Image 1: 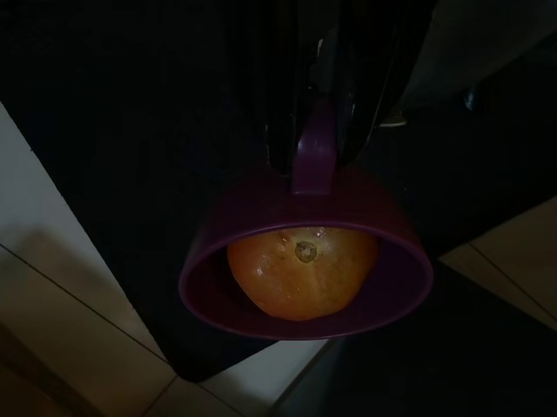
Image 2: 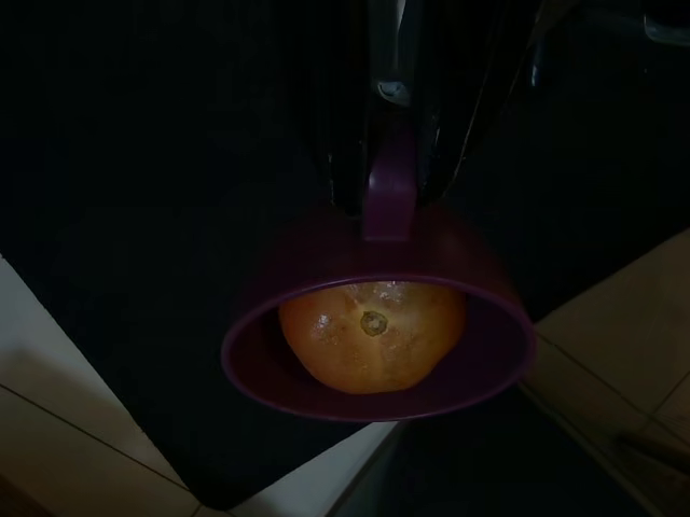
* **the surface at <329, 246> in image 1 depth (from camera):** 4 in.
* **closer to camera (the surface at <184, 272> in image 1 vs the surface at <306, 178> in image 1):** The surface at <306, 178> in image 1.
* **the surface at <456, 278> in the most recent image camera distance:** 4 in.
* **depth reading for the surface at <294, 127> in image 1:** 3 in.
